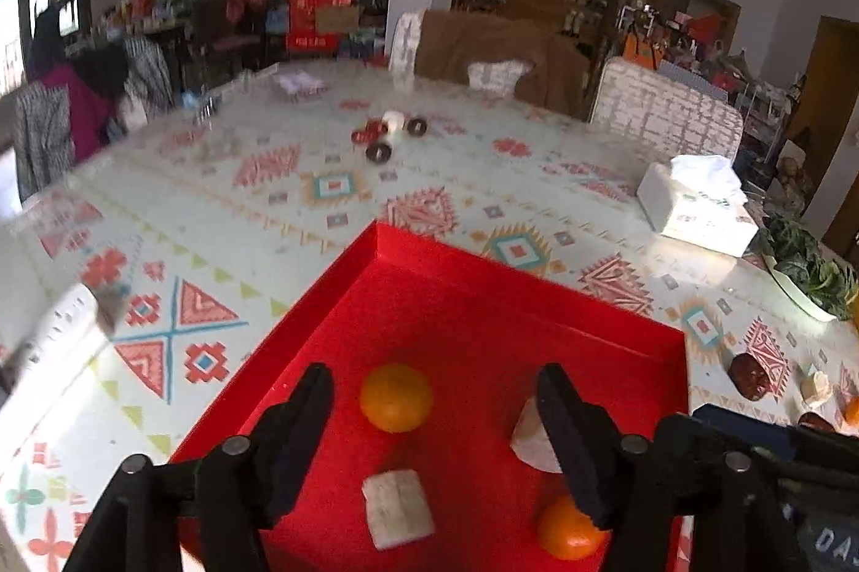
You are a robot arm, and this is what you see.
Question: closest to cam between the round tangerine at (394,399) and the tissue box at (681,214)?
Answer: The round tangerine

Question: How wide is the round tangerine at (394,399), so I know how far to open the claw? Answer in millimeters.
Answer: Approximately 36 millimeters

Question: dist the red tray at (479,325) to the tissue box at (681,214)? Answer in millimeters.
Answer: Approximately 267 millimeters

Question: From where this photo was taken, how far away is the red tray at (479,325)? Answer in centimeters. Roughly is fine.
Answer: Approximately 25 centimeters

